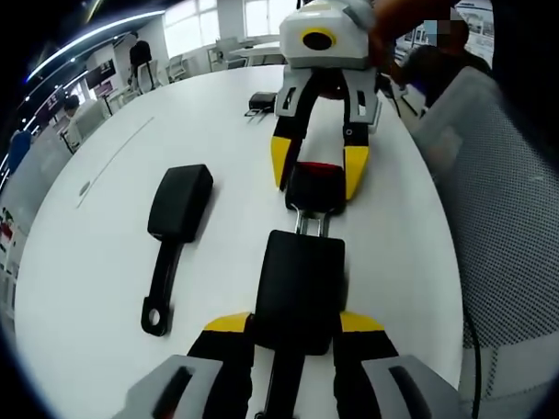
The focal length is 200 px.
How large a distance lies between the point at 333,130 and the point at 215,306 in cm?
25.1

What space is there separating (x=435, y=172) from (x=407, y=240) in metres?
0.137

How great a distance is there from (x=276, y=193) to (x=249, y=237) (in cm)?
5.1

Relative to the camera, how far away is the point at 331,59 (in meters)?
0.133

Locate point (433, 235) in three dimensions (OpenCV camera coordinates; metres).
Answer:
(0.145, 0.023, 0.141)

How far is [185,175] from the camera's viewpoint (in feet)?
0.546

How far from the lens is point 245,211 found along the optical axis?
0.173 m

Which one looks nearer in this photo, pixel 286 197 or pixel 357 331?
pixel 357 331

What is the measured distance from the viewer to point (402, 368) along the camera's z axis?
0.042 metres

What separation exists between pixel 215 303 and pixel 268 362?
2.22 inches

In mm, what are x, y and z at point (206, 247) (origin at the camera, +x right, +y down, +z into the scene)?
(-62, 31, 154)

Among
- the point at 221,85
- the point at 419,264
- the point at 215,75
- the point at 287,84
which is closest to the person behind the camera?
the point at 419,264

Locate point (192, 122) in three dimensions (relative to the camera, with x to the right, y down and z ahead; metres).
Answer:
(-0.160, -0.159, 0.306)

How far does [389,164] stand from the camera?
0.661 ft

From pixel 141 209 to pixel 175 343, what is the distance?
156 mm

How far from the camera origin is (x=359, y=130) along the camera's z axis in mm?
148

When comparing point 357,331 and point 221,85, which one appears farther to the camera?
point 221,85

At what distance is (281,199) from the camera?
17.8 cm

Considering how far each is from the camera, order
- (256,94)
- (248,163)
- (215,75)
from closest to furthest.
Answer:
(248,163) → (256,94) → (215,75)

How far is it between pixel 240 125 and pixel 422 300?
308mm

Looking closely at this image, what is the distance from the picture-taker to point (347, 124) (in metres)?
0.151

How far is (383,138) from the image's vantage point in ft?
0.772
